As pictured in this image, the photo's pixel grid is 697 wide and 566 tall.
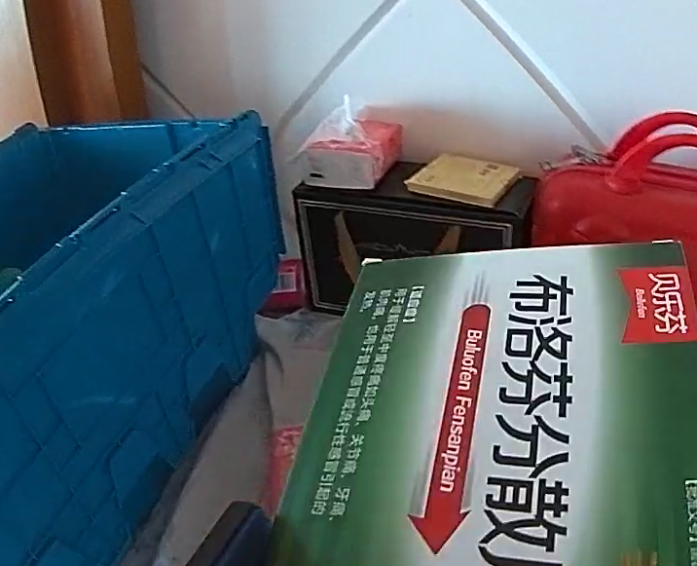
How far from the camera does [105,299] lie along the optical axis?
1.396ft

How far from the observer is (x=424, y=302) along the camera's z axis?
14.1 cm

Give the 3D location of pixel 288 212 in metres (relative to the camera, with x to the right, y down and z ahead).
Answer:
(-0.085, -0.098, 0.832)

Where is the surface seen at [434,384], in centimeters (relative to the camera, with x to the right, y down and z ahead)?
(1.8, 2.1, 12.1)

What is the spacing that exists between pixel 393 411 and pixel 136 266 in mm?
382

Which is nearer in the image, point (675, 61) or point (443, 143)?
point (675, 61)

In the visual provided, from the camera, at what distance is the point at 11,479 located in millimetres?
344

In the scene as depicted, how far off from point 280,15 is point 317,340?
43.4 centimetres

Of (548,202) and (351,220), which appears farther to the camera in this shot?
(351,220)

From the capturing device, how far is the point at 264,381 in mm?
707

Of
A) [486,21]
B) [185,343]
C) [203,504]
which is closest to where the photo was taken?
[185,343]

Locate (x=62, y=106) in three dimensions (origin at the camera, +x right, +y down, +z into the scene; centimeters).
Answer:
(-45.2, -27.4, 82.2)

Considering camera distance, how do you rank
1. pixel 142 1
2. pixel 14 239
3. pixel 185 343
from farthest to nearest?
pixel 142 1, pixel 14 239, pixel 185 343

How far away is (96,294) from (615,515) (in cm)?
40.4

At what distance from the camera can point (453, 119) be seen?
2.379ft

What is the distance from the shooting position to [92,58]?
0.771 meters

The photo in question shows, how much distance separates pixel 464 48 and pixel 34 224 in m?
0.614

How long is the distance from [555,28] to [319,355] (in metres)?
0.481

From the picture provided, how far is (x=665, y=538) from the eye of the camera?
82mm

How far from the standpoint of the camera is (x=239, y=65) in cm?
80.9

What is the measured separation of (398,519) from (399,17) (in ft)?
2.257

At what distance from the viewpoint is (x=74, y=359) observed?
0.399 m

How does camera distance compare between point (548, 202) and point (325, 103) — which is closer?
point (548, 202)
